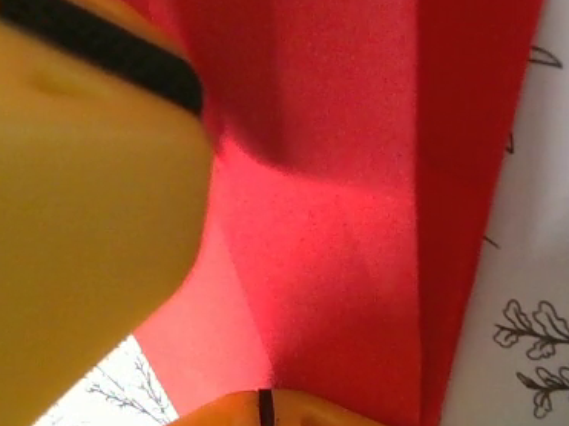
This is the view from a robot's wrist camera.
Point (217,267) from the paper located at (378,58), distance (centimeters)?

4.2

whats closer to the camera point (250,317) or the paper located at (378,58)

paper located at (378,58)

Is point (25,416) less than 10 cm out from the lens? (Y/N)

Y

depth check: point (91,114) beyond point (217,267)? (Y/N)

N

How far would I have to move to get from point (91,114) to point (250,317) in a straight line (centimeters)?

5.9

Give me the range from the camera to point (293,172). Answer in centimeters.

7.6

